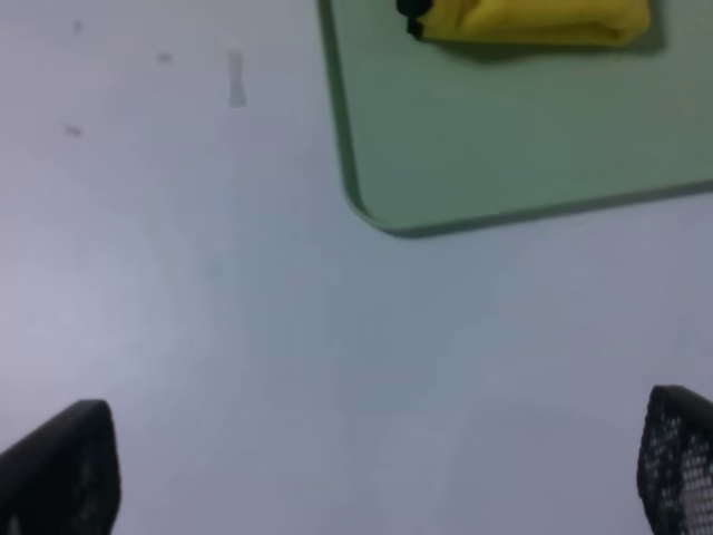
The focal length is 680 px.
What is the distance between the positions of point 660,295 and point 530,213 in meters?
0.085

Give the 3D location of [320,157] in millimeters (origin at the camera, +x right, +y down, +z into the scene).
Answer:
(-24, -69, 423)

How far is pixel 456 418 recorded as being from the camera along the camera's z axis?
382 mm

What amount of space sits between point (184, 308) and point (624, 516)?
27.2 centimetres

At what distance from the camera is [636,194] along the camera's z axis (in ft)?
1.319

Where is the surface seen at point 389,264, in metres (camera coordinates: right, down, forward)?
(0.018, -0.002, 0.405)

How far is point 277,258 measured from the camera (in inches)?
16.19

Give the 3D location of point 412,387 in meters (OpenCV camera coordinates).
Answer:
(0.031, 0.068, 0.387)

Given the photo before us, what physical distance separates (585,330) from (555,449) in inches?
2.70

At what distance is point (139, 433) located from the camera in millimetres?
393

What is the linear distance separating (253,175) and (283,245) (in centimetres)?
5.0

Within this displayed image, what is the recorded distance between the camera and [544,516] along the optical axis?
36.6 centimetres

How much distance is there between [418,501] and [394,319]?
101 mm

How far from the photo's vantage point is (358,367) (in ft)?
1.287

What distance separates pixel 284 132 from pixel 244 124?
0.027 meters

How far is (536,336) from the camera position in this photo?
0.389 meters

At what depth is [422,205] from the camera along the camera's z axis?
16.16 inches

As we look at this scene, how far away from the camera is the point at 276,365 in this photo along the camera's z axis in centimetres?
39.6
